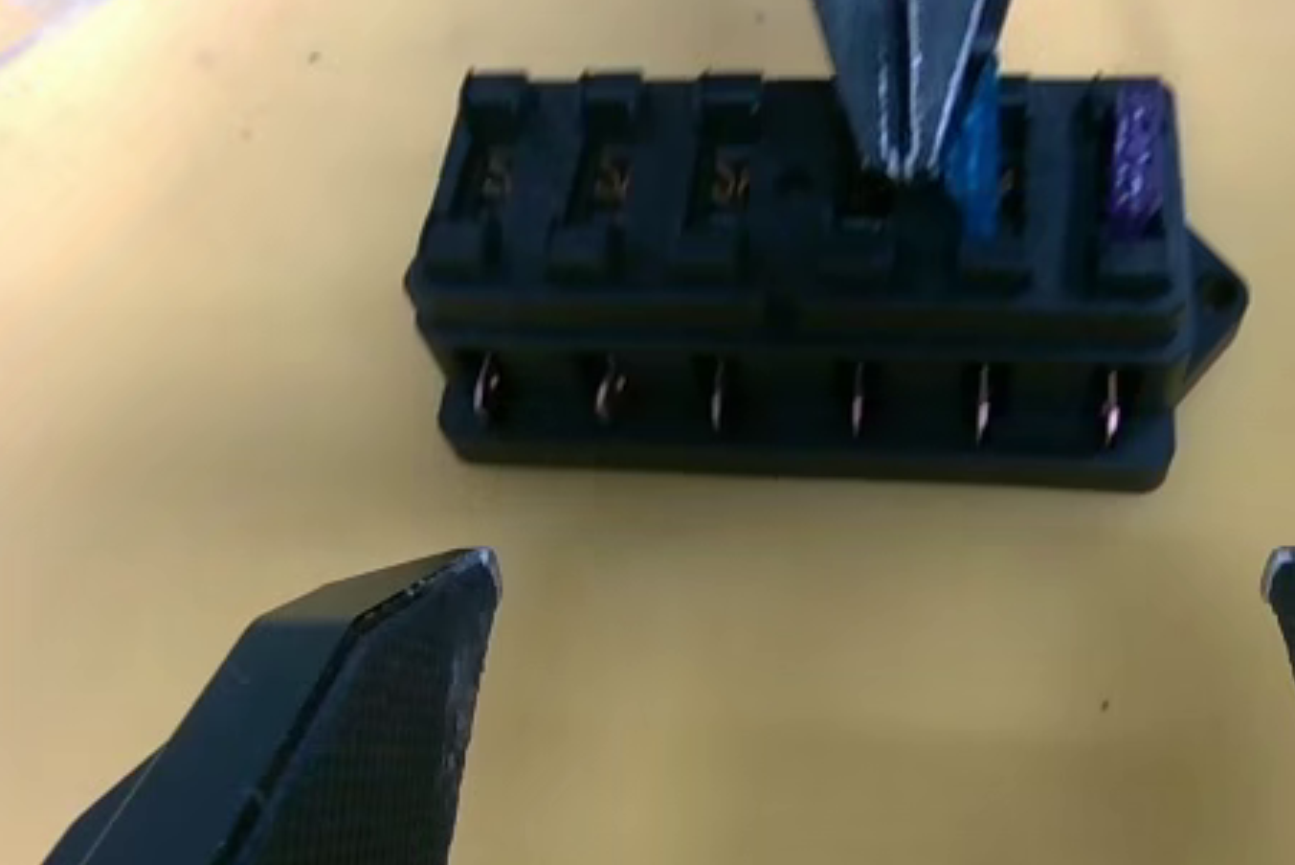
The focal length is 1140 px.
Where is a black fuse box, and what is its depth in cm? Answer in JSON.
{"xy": [667, 277], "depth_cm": 12.8}
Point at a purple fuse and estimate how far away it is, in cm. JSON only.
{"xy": [1138, 119], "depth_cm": 12.7}
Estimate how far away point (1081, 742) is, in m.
0.124
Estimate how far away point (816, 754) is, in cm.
12.7
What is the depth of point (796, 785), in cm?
12.5
